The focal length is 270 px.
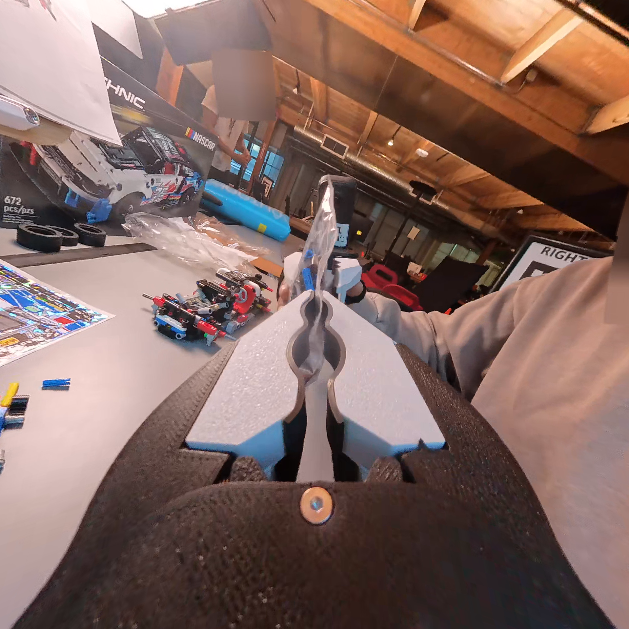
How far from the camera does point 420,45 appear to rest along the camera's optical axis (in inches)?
126.43

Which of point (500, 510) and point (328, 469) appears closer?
point (500, 510)

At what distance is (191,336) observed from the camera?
33.3cm

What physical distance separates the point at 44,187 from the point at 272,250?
59.7 centimetres

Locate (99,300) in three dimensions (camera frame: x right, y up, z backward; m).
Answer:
(-0.257, 0.016, -0.330)

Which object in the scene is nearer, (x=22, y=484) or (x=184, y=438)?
(x=184, y=438)

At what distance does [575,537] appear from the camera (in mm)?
209

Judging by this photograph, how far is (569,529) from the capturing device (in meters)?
0.215

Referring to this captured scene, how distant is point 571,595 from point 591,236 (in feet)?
23.097

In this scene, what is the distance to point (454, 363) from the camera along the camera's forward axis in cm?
44.9

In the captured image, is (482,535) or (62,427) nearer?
(482,535)

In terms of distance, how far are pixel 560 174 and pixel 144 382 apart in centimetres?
515.8

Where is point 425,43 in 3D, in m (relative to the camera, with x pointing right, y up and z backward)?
(1.276, 3.111, -3.175)

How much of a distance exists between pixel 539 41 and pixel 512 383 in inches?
158.46

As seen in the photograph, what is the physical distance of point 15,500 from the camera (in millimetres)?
143

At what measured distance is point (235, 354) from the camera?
91 mm

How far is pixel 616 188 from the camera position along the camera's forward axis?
11.584 feet

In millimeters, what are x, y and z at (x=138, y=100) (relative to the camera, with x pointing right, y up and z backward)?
(-290, 353, -461)

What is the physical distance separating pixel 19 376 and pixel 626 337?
0.517 metres

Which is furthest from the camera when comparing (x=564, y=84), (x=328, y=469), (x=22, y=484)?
(x=564, y=84)

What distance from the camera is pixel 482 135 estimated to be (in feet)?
11.810

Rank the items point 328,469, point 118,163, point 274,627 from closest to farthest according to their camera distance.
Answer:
1. point 274,627
2. point 328,469
3. point 118,163

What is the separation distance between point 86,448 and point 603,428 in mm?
401
